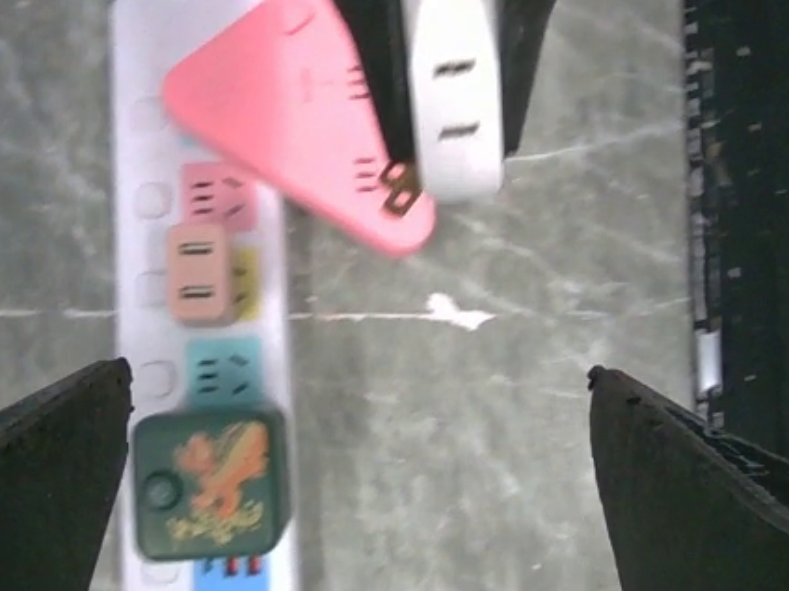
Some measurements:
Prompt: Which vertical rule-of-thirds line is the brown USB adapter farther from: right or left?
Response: right

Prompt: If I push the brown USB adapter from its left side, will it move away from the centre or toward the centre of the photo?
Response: toward the centre

